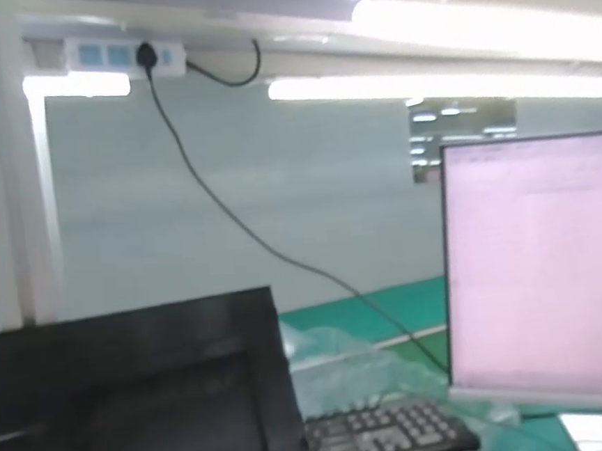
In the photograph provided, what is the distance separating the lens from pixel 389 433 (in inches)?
21.77

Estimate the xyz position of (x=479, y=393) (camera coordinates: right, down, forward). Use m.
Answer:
(0.224, 0.212, 0.596)

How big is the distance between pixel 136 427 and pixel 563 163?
50.9 cm

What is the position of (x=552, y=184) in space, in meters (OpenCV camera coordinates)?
(0.286, -0.046, 0.538)

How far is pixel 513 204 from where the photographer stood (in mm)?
550

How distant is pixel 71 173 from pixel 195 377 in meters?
0.516

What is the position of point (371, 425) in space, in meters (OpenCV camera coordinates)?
(0.085, 0.244, 0.573)

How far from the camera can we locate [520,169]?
541 mm

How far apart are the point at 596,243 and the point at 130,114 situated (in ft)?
2.291

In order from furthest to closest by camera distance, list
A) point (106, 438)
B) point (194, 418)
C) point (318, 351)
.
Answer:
1. point (318, 351)
2. point (194, 418)
3. point (106, 438)

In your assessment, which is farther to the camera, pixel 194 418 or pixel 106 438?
pixel 194 418

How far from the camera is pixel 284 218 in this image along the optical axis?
49.30 inches

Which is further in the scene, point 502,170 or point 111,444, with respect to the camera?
point 502,170

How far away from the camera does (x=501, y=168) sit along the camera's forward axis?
0.544 m

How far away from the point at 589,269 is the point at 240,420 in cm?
43.2

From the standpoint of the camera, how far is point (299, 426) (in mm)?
434

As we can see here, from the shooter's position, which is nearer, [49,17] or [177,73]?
[49,17]

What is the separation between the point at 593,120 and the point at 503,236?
1.646m

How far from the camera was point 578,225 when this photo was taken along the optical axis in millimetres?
545

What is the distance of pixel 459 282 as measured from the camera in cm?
57.4

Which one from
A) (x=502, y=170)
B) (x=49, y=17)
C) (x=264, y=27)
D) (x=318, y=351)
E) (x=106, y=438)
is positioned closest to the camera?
(x=106, y=438)

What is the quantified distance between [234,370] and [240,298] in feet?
0.211

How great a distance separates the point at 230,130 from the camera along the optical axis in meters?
1.094
